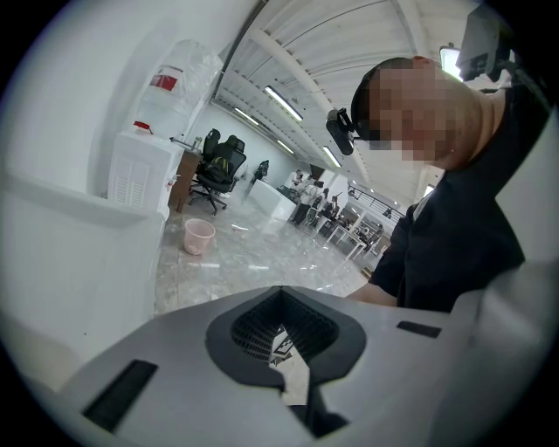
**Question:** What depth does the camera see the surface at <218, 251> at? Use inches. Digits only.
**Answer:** 50.7

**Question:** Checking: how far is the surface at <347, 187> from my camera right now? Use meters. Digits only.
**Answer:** 4.930

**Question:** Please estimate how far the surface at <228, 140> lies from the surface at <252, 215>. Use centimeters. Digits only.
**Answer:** 154.6

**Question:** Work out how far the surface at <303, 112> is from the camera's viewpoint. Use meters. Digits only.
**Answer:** 3.030

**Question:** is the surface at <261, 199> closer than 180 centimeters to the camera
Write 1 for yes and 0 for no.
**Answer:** 0

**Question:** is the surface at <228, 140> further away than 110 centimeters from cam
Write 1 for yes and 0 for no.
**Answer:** 1

